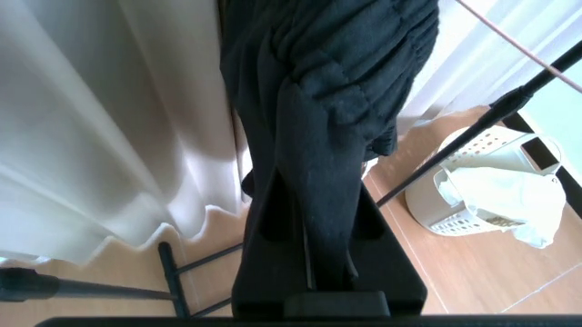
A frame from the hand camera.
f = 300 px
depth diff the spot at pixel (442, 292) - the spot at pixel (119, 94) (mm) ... 690
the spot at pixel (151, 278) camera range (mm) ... 1071
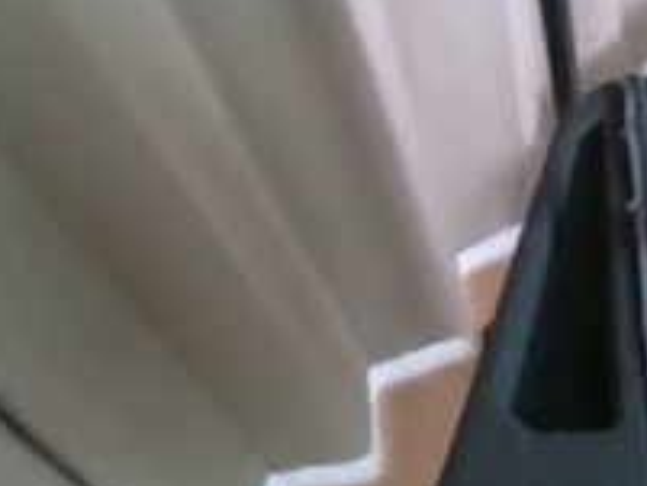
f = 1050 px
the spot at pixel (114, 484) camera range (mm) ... 1058
